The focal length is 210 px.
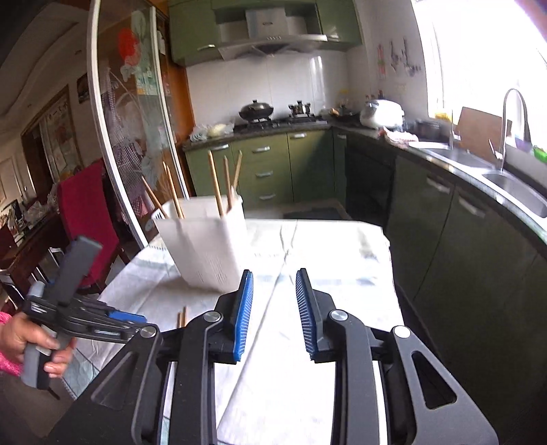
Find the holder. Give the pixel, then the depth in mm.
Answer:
(204, 239), 282 mm

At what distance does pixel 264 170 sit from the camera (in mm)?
1766

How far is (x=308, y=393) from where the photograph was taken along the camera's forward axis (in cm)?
19.1

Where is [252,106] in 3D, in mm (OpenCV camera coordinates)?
(-166, -1031, 1611)

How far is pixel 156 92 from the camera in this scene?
113.0 cm

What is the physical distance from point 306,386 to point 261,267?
0.236 meters

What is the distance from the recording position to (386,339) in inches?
2.59

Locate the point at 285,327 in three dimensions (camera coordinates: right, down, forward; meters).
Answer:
(0.021, 0.146, 0.281)

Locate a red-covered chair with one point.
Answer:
(85, 212)

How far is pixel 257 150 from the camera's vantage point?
65.56 inches

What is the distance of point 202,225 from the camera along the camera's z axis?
0.268 meters

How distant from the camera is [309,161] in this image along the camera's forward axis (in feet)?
5.724

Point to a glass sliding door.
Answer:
(130, 119)

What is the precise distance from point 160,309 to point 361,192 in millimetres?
1355

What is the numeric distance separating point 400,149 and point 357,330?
1.012 metres

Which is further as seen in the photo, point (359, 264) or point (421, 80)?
point (421, 80)

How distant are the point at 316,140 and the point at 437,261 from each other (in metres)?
1.341

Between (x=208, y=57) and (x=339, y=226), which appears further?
(x=208, y=57)

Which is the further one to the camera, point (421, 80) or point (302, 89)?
point (302, 89)

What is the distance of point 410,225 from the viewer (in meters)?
0.850
